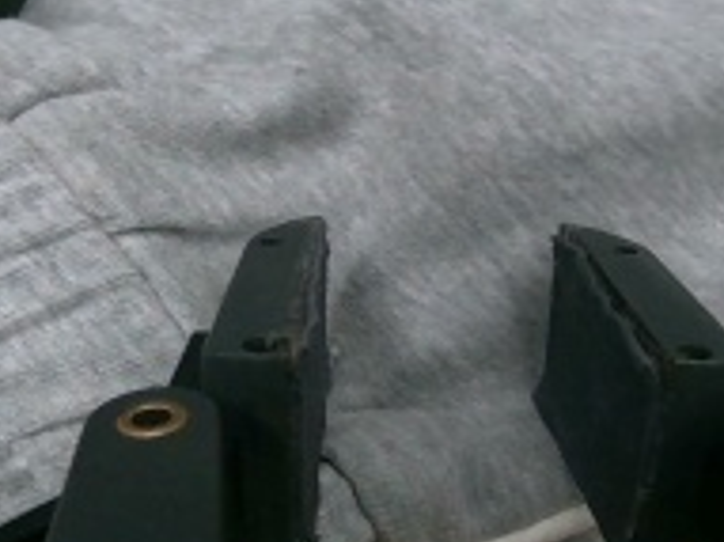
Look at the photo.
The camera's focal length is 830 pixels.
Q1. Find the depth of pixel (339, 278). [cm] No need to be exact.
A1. Somewhere near 11 centimeters.

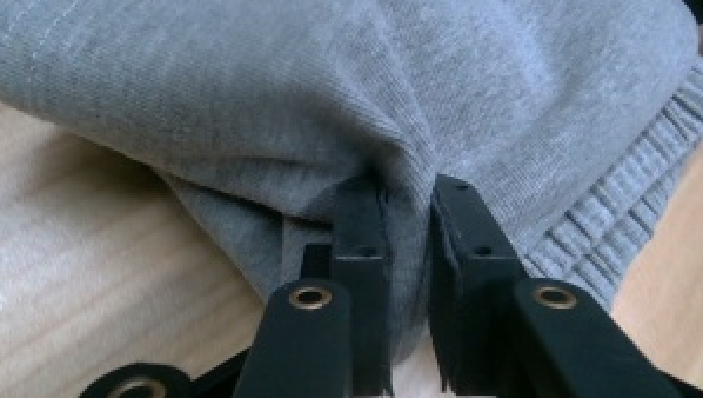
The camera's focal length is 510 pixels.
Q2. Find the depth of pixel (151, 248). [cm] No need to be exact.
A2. Somewhere near 12 centimeters.

